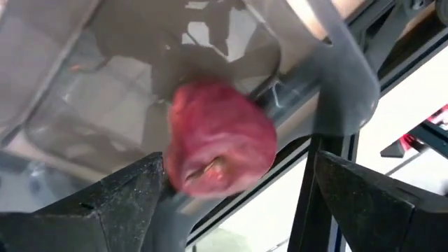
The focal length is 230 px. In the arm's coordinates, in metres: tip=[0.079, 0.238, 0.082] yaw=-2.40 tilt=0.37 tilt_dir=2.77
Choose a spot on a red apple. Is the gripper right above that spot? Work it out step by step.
Red apple: at (220, 148)
Going straight down, the gripper lands at: (241, 154)
Gap right in the image ≈ -0.010 m
Gap up in the image ≈ 0.005 m
Image right, in the arm's axes = (cos(yaw), sin(yaw)) = (cos(-2.40), sin(-2.40)) = (-0.737, -0.675)
Image up, in the arm's axes = (-sin(yaw), cos(yaw)) = (0.675, -0.737)
Move = gap right * image right + gap up * image up = -0.010 * (-0.737, -0.675) + 0.005 * (0.675, -0.737) = (0.011, 0.003) m
Goal = tip + move = (0.079, 0.238) + (0.011, 0.003) = (0.090, 0.241) m
Length of the move = sqrt(0.011^2 + 0.003^2) = 0.011 m
Lined up (within 0.02 m)? 0.011 < 0.02, so yes
